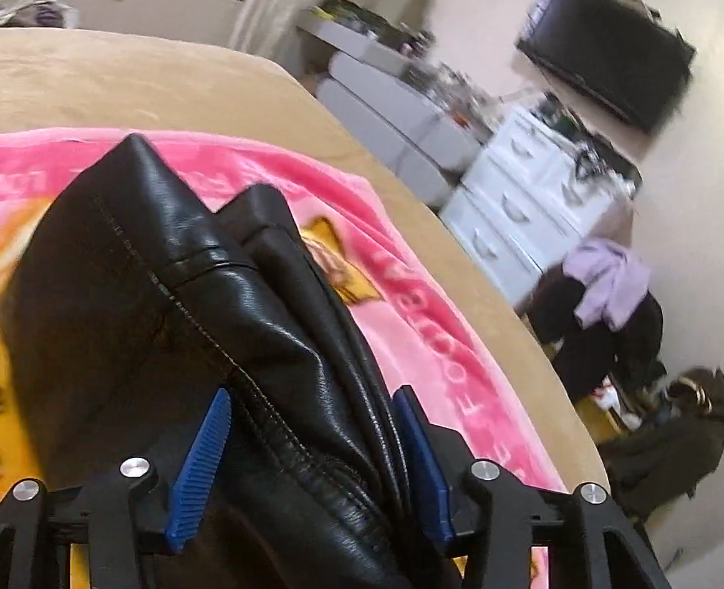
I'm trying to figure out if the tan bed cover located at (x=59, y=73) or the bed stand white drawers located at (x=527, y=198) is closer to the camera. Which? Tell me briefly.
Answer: The tan bed cover is nearer the lens.
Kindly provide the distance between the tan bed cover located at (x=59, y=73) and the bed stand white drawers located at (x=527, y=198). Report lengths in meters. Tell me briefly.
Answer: Just about 1.5 m.
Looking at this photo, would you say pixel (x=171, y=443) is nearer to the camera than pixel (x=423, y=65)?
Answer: Yep
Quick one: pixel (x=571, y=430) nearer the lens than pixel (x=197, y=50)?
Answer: Yep
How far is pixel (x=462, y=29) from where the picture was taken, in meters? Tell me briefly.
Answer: 1.8 m, roughly.
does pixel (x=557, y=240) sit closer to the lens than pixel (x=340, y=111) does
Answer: Yep
